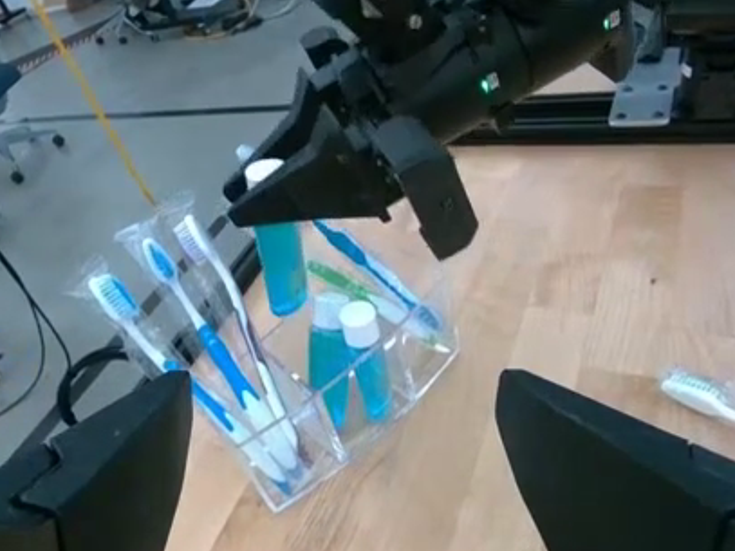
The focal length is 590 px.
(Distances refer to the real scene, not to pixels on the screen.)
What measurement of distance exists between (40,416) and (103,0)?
452.7 centimetres

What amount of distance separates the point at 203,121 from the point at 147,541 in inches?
126.62

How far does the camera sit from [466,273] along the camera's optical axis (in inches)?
20.04

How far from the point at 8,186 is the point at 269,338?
10.676ft

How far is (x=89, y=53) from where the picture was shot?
15.389 feet

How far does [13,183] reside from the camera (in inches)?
120.21

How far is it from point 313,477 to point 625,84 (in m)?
0.500

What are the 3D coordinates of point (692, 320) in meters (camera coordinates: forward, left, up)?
(0.428, -0.218, -0.031)

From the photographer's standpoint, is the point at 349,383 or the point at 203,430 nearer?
the point at 349,383

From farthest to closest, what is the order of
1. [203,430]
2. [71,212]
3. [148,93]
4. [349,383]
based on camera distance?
[148,93] > [71,212] > [203,430] > [349,383]

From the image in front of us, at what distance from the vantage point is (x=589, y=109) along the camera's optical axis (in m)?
0.636

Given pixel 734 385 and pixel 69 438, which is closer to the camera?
pixel 69 438

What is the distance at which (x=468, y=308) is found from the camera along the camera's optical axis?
47.9 centimetres

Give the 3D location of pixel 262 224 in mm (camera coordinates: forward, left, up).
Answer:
(294, 54, 26)

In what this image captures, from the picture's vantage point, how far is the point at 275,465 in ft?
1.197

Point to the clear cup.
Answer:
[383,364]

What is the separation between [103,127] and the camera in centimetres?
336.2

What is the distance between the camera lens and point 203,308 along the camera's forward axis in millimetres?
347
